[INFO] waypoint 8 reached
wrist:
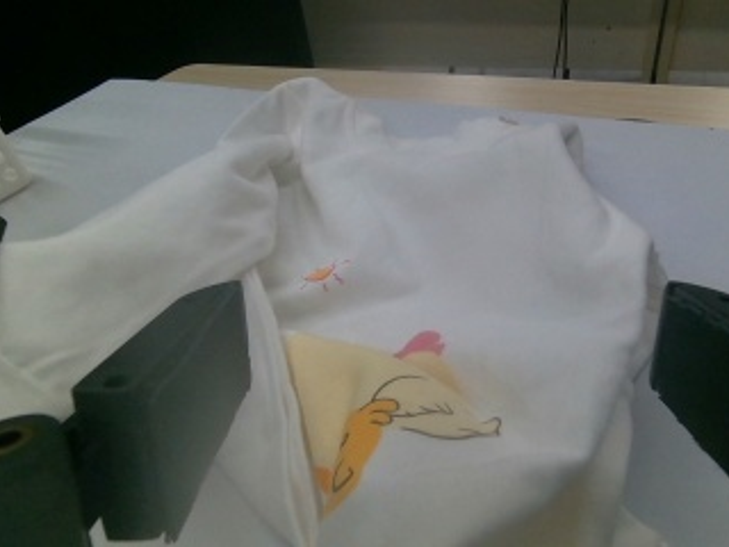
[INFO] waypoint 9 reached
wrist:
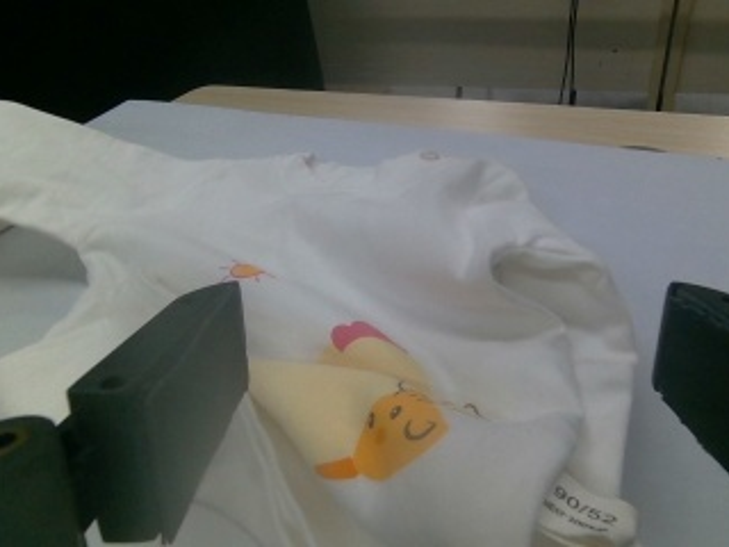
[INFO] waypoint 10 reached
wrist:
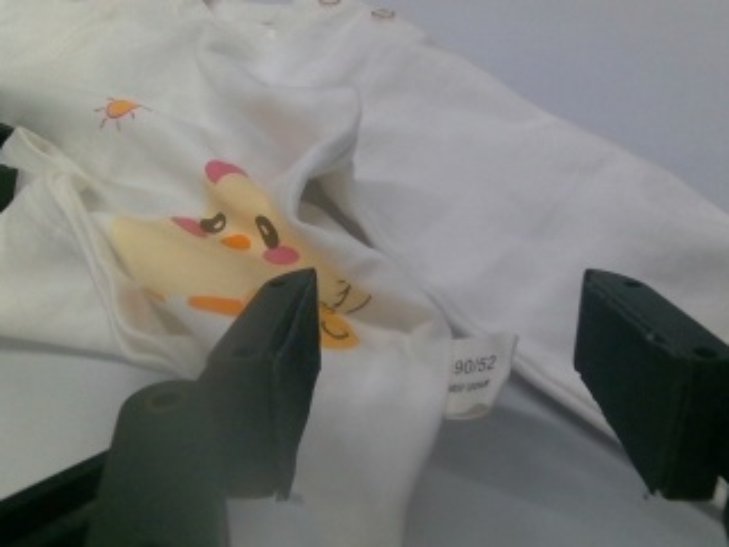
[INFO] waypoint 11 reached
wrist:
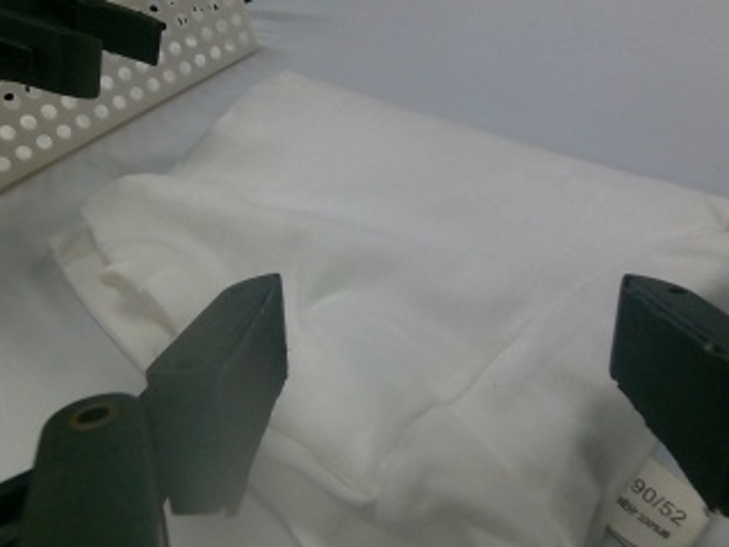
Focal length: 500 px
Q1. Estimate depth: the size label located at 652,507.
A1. 0.119 m

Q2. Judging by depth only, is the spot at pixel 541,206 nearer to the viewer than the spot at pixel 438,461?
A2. no

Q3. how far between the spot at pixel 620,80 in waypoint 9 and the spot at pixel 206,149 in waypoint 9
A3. 1.218 m

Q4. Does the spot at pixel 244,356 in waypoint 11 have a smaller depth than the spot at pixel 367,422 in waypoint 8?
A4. yes

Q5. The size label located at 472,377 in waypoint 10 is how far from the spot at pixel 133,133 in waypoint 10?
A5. 0.182 m

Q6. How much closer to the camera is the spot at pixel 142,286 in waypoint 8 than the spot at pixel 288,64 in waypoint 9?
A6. 1.022 m

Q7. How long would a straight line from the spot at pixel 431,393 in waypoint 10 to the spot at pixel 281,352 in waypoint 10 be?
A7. 0.064 m

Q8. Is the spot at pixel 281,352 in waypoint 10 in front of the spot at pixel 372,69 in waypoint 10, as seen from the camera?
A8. yes

